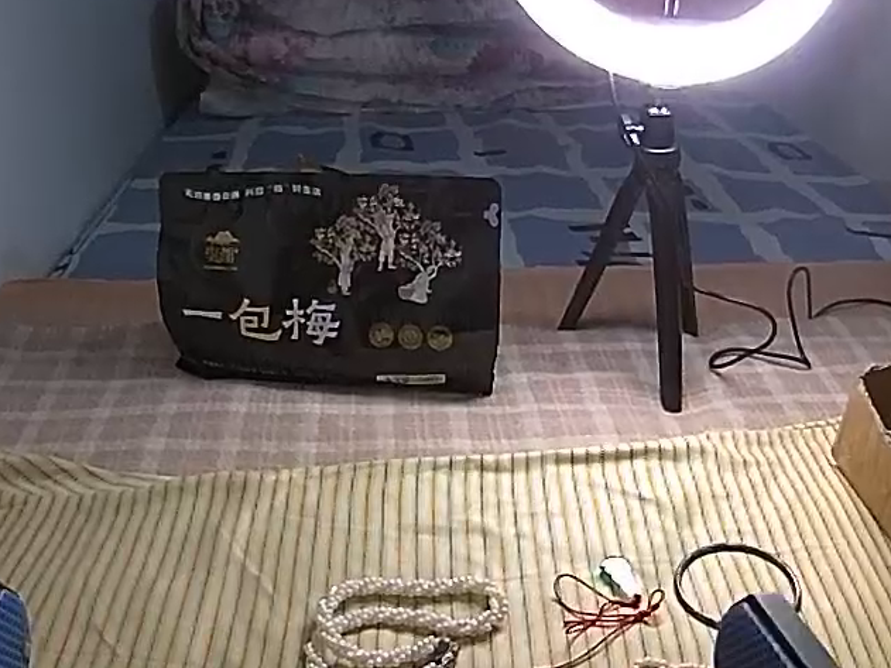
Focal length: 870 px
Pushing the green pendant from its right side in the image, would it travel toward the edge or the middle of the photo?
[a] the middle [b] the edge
a
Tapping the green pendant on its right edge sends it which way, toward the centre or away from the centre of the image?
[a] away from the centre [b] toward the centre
b
